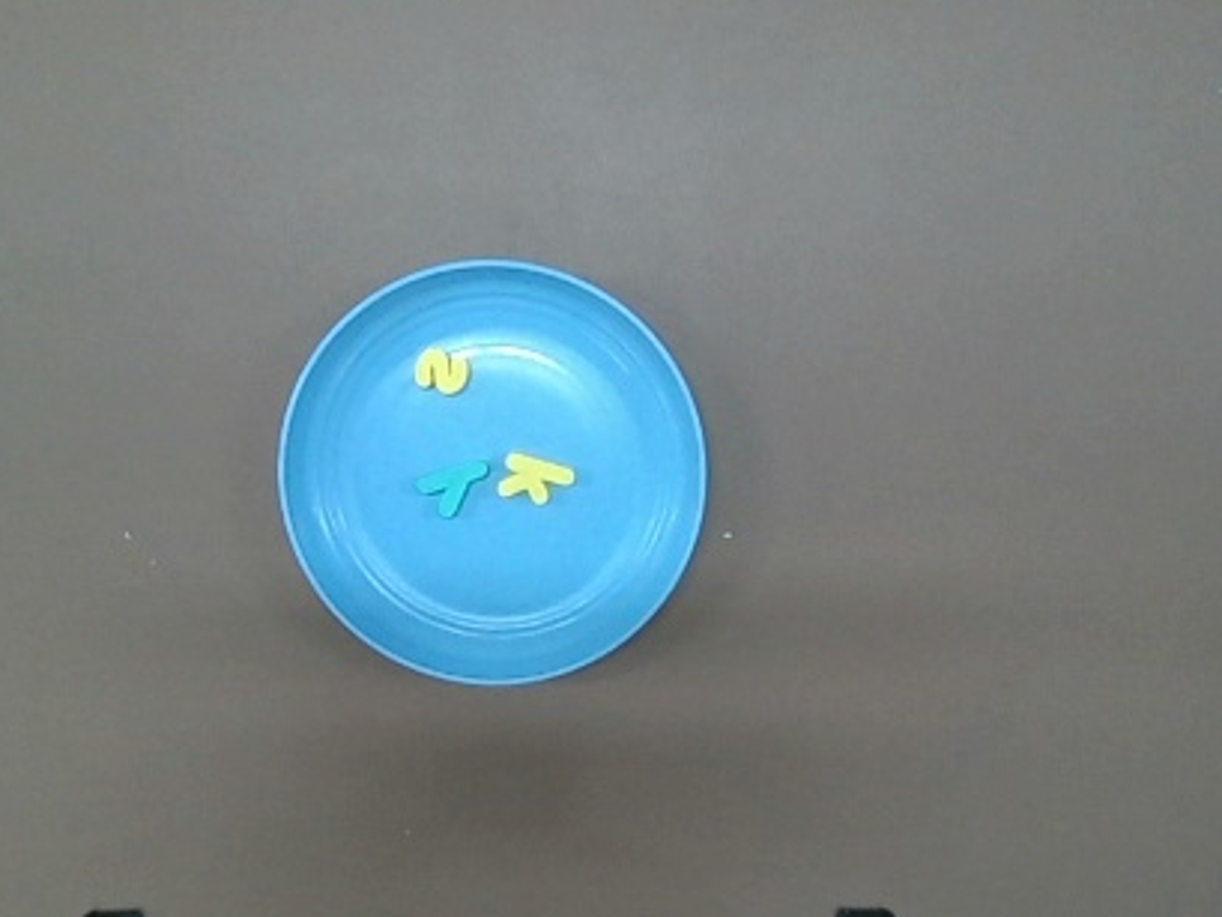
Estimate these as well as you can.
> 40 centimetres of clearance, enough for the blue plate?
Yes.
